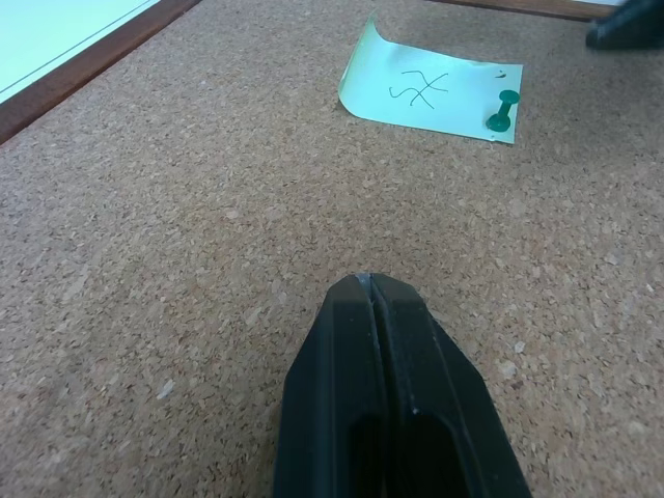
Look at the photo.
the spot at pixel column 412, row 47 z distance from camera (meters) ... 0.184
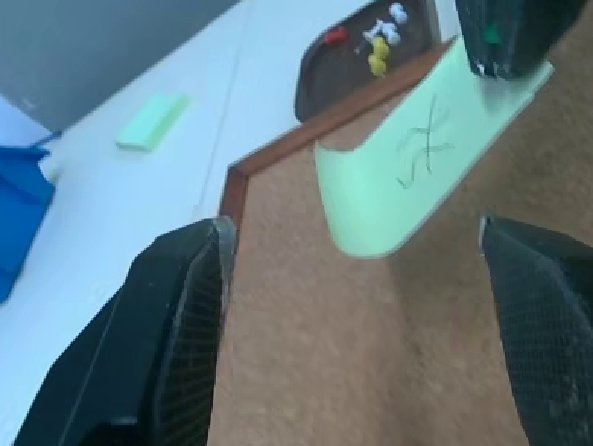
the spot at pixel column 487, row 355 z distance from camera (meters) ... 0.175
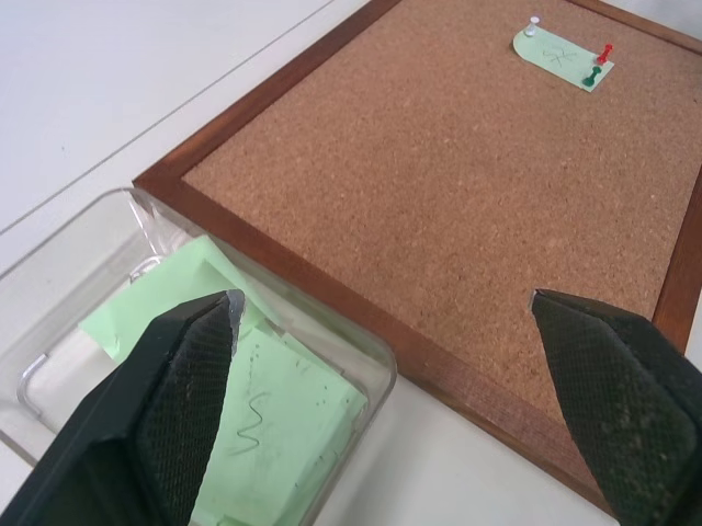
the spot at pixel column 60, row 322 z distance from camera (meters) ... 0.210
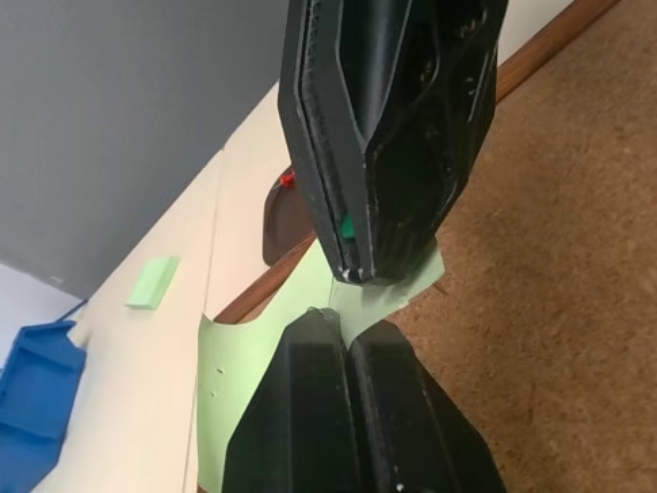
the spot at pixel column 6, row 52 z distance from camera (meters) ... 0.579
